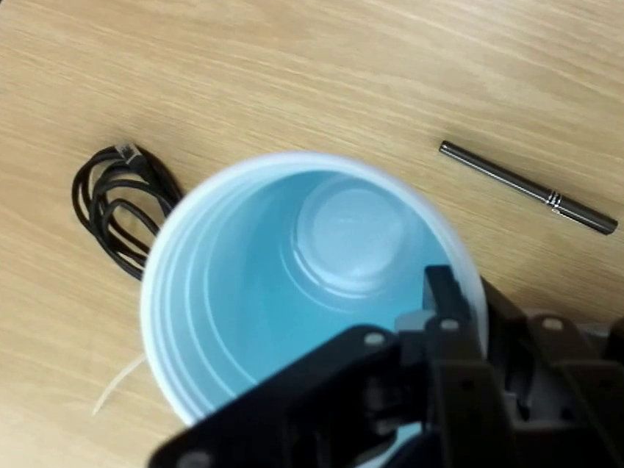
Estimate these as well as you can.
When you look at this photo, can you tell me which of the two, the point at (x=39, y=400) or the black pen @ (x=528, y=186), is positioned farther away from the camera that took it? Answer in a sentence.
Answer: The point at (x=39, y=400) is further away.
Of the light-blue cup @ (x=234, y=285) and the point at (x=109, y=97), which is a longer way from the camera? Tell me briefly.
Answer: the point at (x=109, y=97)
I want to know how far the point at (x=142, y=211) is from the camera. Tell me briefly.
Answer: Close to 0.442 meters.
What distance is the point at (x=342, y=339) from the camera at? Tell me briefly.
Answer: Roughly 0.120 meters.
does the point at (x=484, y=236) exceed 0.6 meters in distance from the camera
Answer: no
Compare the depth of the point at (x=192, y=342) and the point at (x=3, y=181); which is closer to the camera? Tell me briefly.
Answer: Should be the point at (x=192, y=342).
